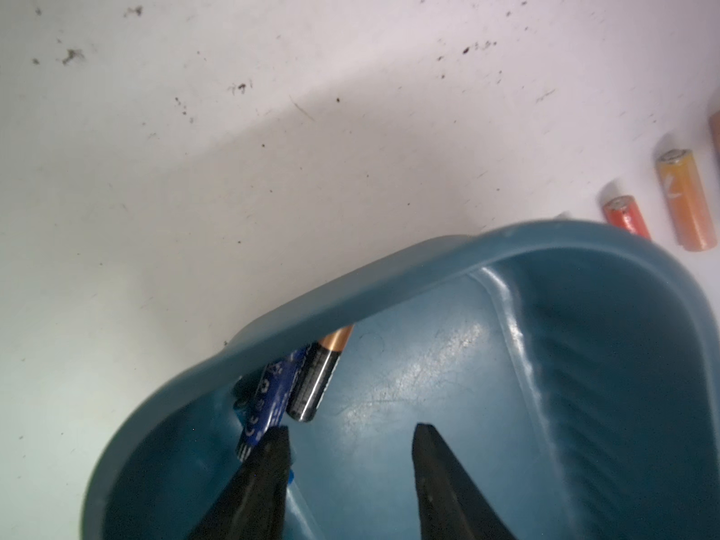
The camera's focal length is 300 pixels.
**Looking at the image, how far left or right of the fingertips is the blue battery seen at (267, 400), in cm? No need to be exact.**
Around 3 centimetres to the left.

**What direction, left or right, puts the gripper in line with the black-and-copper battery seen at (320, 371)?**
Left!

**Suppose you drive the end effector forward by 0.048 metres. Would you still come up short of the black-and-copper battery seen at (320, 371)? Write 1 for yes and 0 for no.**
0

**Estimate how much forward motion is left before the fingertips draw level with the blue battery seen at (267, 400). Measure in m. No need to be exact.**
0.02 metres from the fingertips.

